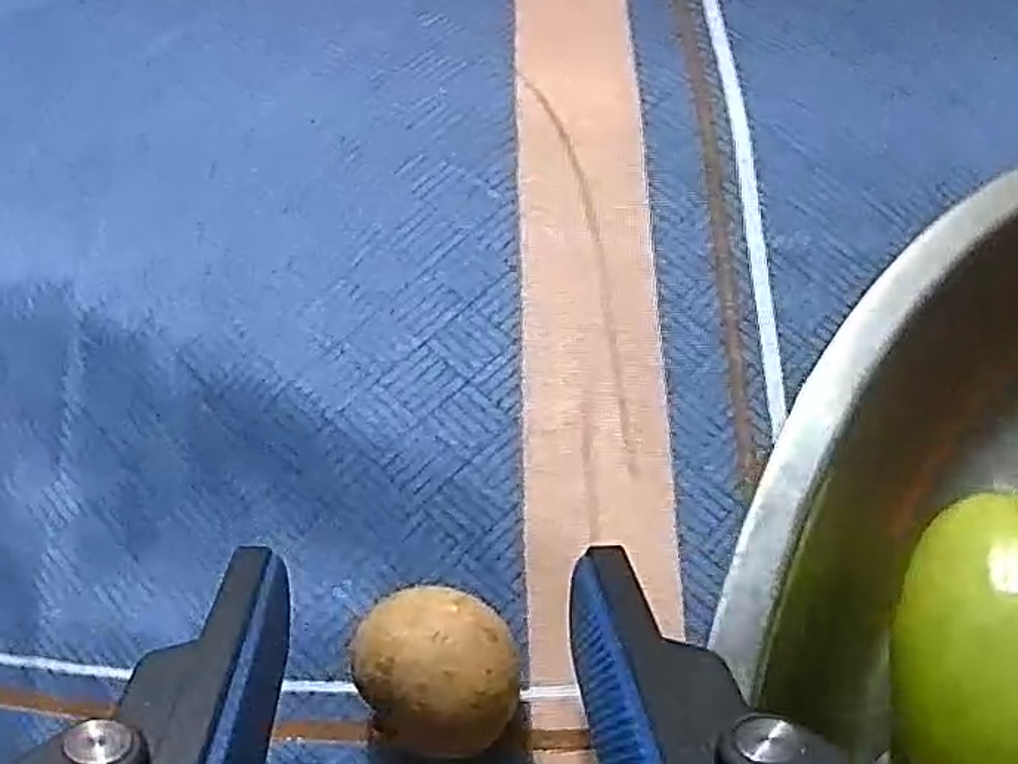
Suppose the small round brown fruit located at (438, 668) gets towed away from the green apple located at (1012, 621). Which side of the small round brown fruit located at (438, 668) is at the back, right or left? Answer in JSON.
Answer:
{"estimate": "right"}
After the wrist spins the camera half a turn around its viewing axis, where would the green apple be relative to the small round brown fruit located at (438, 668): left or right? Answer in JSON.
Answer:
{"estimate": "left"}
